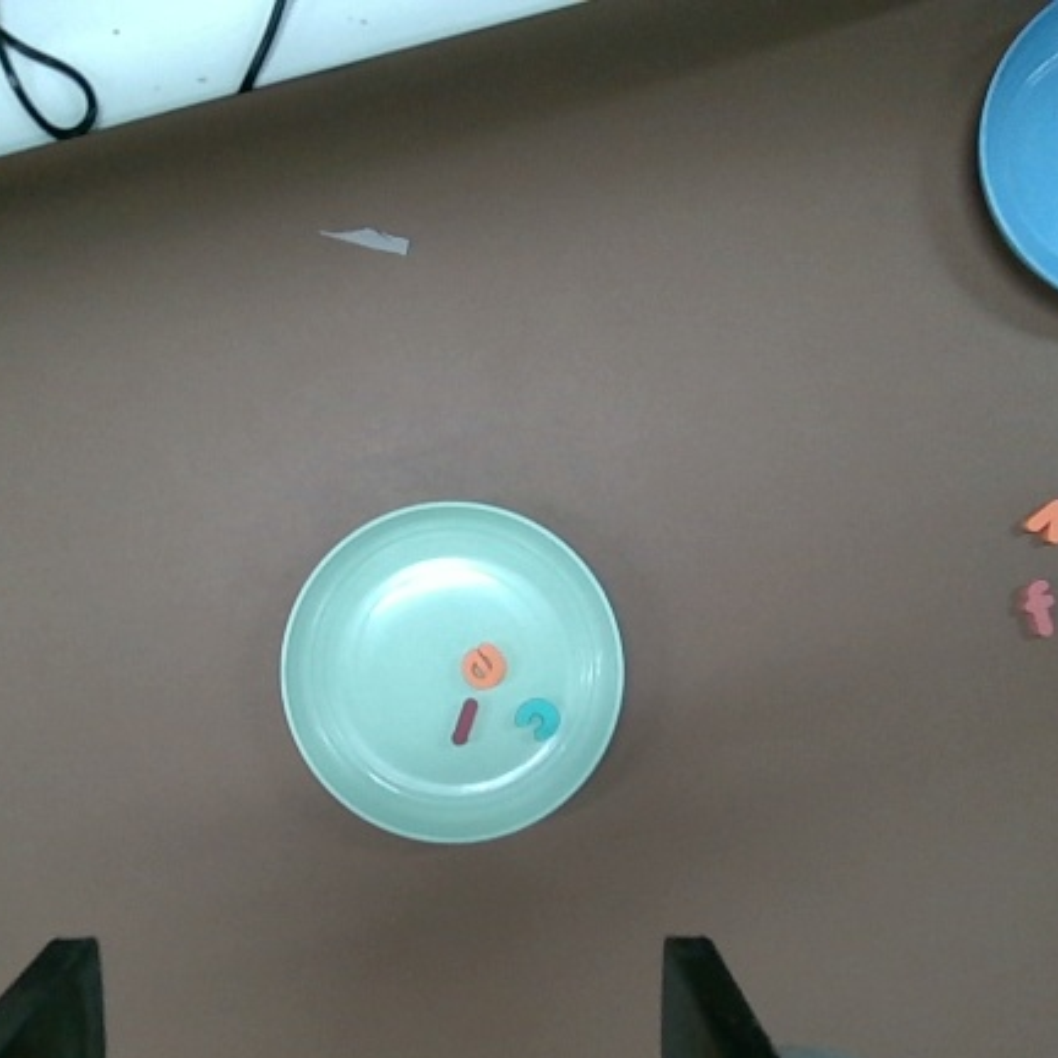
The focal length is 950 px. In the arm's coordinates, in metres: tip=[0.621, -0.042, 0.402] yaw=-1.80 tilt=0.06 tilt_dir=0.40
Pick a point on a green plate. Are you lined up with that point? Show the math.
Green plate: pixel (451, 650)
Spot straight below the gripper: (452, 674)
Offset right in the image ~ 0.000 m
Offset up in the image ~ 0.014 m
Image right, in the arm's axes = (cos(yaw), sin(yaw)) = (cos(-1.80), sin(-1.80)) = (-0.227, -0.974)
Image up, in the arm's axes = (-sin(yaw), cos(yaw)) = (0.974, -0.227)
Move = offset right * image right + offset up * image up = 0.000 * (-0.227, -0.974) + 0.014 * (0.974, -0.227) = (0.014, -0.003) m
Target = tip + move = (0.621, -0.042) + (0.014, -0.003) = (0.635, -0.045) m
Distance to move = sqrt(0.014**2 + (-0.003)**2) = 0.014 m
Lined up (within 0.02 m)? 0.014 < 0.02, so yes
